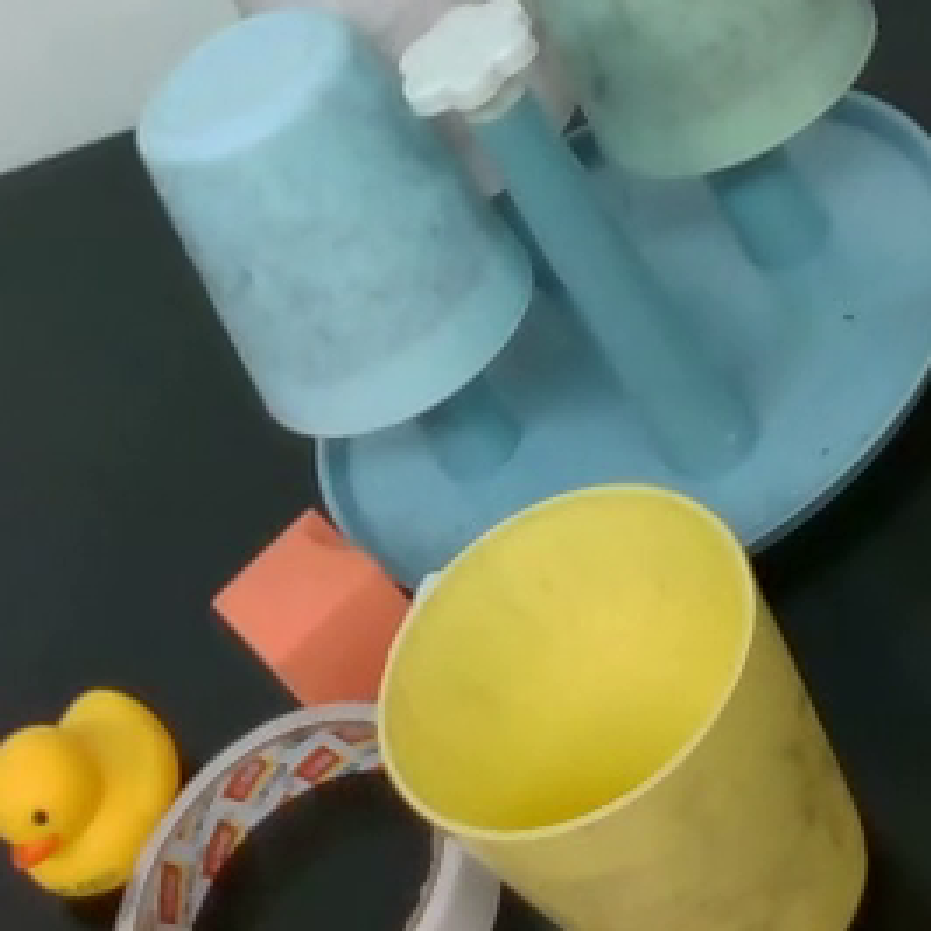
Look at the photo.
Say the depth of the white flower-shaped cap at column 467, row 68.
=> 0.435 metres
Give me a length estimate for the light blue cup at column 365, row 278.
=> 0.099 metres
What depth does the camera see the yellow cup at column 600, row 715 at?
=> 0.415 metres
